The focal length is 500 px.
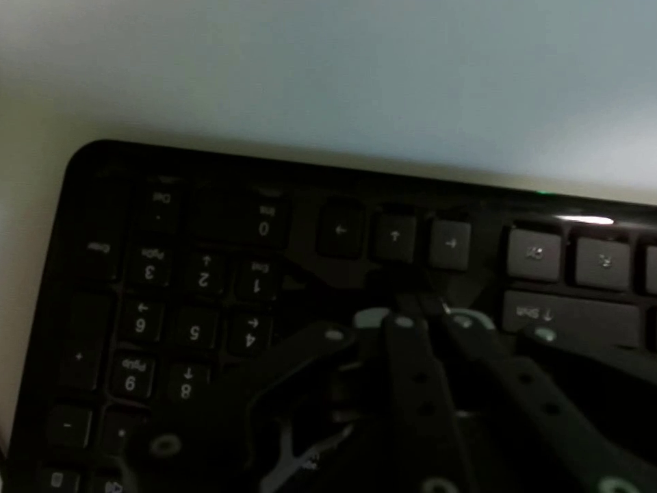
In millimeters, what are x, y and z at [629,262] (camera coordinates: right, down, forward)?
(104, 6, 178)

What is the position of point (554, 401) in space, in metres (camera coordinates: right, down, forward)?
(0.040, 0.028, 0.092)

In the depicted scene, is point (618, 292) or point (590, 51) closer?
point (618, 292)

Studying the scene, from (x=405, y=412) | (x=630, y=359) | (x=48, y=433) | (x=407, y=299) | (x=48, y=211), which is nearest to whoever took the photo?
(x=405, y=412)

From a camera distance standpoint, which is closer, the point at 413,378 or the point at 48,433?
the point at 413,378

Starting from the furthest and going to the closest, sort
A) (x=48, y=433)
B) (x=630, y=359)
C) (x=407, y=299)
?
1. (x=48, y=433)
2. (x=407, y=299)
3. (x=630, y=359)

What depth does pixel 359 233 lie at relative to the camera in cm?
17.6

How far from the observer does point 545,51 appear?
199mm

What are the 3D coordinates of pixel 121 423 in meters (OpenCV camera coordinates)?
(-0.070, 0.060, 0.166)

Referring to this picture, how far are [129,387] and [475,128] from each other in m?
0.158

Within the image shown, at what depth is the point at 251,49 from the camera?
0.197m

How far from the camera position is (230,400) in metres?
0.096

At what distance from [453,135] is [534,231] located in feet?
0.156

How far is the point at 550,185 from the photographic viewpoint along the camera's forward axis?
19.6 cm

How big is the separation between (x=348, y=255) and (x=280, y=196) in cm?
3.2

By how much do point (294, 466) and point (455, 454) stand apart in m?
0.047

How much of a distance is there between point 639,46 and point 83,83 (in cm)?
21.7

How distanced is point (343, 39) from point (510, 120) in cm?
7.2

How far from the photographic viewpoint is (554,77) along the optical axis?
198 millimetres

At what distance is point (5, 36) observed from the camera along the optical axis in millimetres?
196

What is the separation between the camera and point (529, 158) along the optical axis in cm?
19.7

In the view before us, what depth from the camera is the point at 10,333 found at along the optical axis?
0.190 m

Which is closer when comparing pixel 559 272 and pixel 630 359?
pixel 630 359
